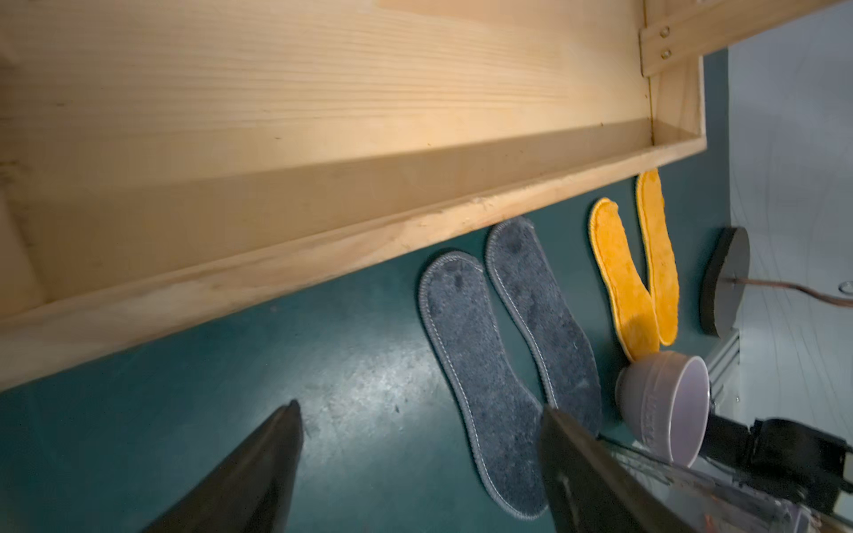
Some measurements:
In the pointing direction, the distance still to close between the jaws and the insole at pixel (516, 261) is 0.159 m.
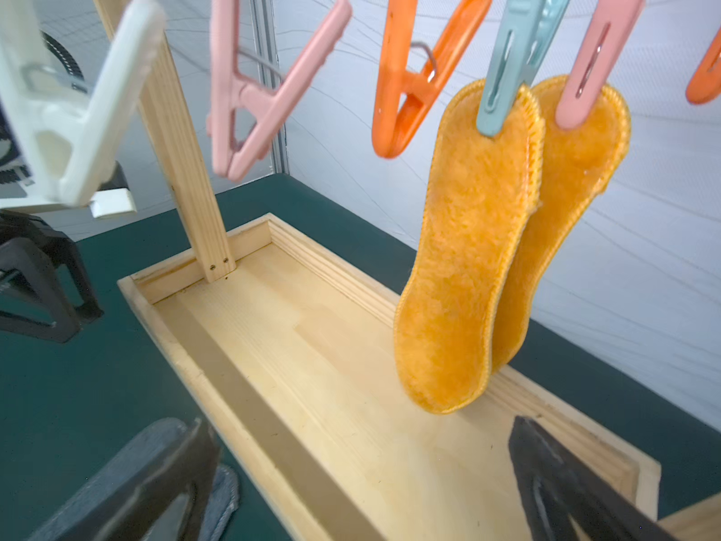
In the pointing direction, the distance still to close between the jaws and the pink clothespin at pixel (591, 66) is 0.078 m.
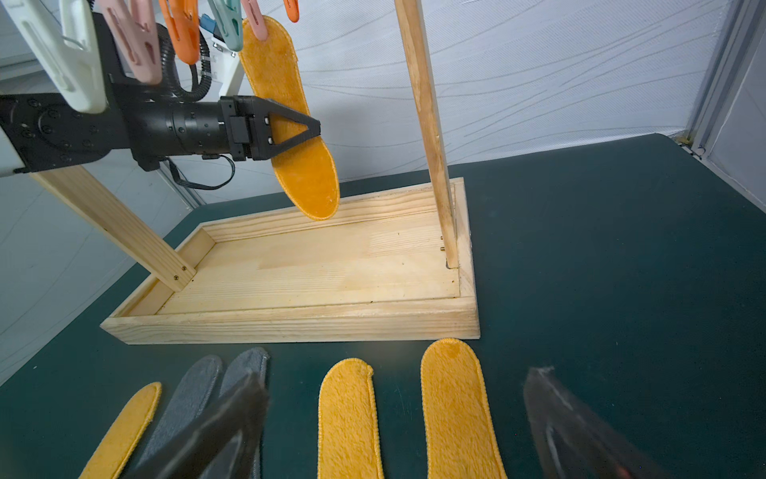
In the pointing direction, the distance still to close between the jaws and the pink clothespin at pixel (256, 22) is 0.249 m.
